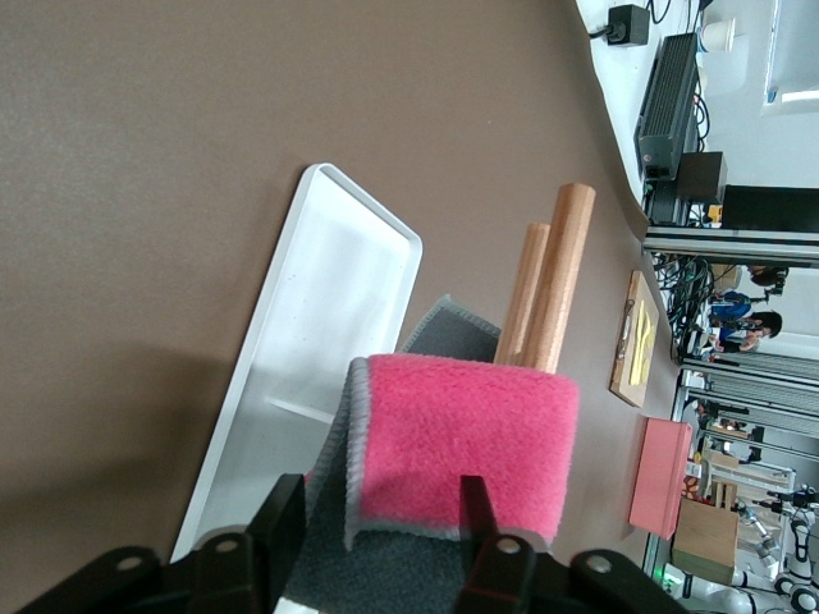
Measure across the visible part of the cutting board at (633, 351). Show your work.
Physical size ≈ 23.7 cm
Opposite edges: (625, 399), (646, 284)
Apparent size = √((646 - 625)² + (399 - 284)²) = 117 px
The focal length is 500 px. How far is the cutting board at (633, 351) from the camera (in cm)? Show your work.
Distance from the camera = focal length · physical size / apparent size = 500 · 23.7 / 117 = 101.3 cm
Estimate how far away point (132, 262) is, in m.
0.18
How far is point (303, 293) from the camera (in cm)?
25.9
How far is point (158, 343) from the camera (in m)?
0.20
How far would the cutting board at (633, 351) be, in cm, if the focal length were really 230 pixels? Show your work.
Distance from the camera = focal length · physical size / apparent size = 230 · 23.7 / 117 = 46.6 cm
